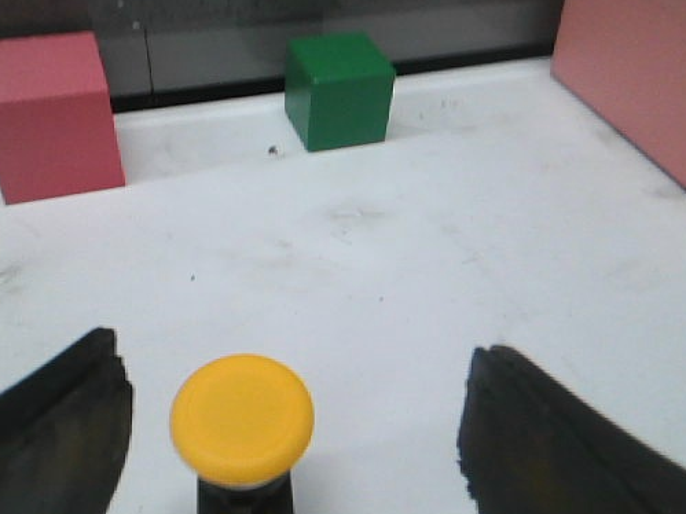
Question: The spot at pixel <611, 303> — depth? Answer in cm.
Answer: 31.8 cm

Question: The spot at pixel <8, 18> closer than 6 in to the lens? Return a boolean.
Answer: false

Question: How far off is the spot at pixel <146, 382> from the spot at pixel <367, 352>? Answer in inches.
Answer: 3.5 in

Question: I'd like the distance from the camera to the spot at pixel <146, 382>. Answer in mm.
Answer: 263 mm

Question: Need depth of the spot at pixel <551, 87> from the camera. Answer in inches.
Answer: 17.9 in

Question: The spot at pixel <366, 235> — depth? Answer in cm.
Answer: 33.6 cm

